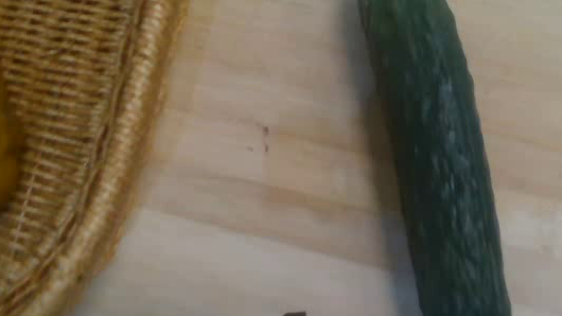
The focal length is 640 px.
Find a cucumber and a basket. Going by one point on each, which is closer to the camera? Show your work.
Cucumber: at (425, 84), depth: about 24.4 cm
Basket: at (83, 34), depth: about 28.9 cm
Comparison: 24.4 < 28.9
Closer to the camera: cucumber
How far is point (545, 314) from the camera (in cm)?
27.3
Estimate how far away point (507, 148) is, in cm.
28.4
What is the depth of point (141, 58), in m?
0.23
